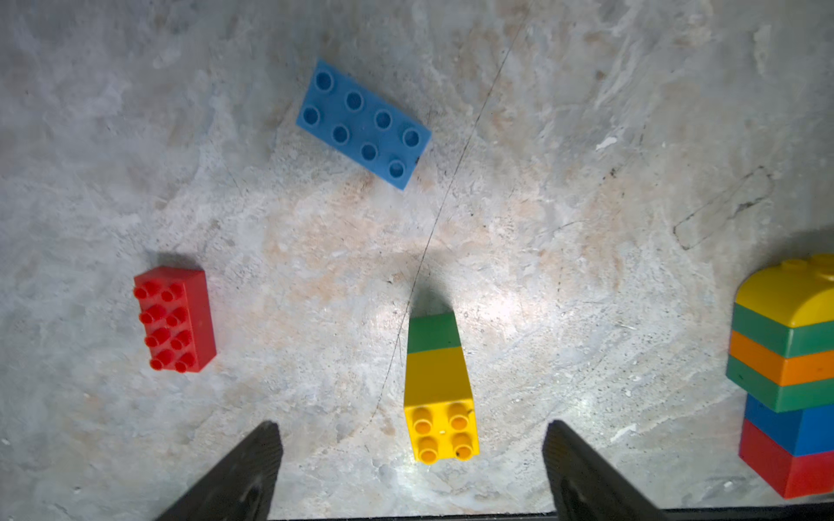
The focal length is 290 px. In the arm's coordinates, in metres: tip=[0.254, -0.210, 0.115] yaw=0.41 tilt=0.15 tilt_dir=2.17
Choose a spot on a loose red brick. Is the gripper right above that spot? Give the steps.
Loose red brick: pixel (176, 318)
Spot straight below the gripper: (416, 293)
Error right in the image ≈ -0.150 m
Error up in the image ≈ -0.006 m
Image right, in the arm's axes = (cos(yaw), sin(yaw)) = (cos(0.41), sin(0.41)) = (0.917, 0.399)
Image up, in the arm's axes = (-sin(yaw), cos(yaw)) = (-0.399, 0.917)
Move = error right × image right + error up × image up = -0.150 × (0.917, 0.399) + (-0.006) × (-0.399, 0.917) = (-0.135, -0.065) m
Goal = tip + move = (0.254, -0.210) + (-0.135, -0.065) = (0.119, -0.275) m
Length of the move = √((-0.135)² + (-0.065)²) = 0.150 m
Lined up (within 0.02 m)? 0.150 ≥ 0.02, so no
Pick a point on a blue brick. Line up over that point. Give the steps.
Blue brick: pixel (363, 124)
Spot straight below the gripper: (416, 293)
Error right in the image ≈ -0.027 m
Error up in the image ≈ 0.097 m
Image right, in the arm's axes = (cos(yaw), sin(yaw)) = (cos(0.41), sin(0.41)) = (0.917, 0.399)
Image up, in the arm's axes = (-sin(yaw), cos(yaw)) = (-0.399, 0.917)
Move = error right × image right + error up × image up = -0.027 × (0.917, 0.399) + 0.097 × (-0.399, 0.917) = (-0.063, 0.078) m
Goal = tip + move = (0.254, -0.210) + (-0.063, 0.078) = (0.191, -0.132) m
Length of the move = √((-0.063)² + 0.078²) = 0.100 m
Lined up already (within 0.02 m)? 0.100 ≥ 0.02, so no
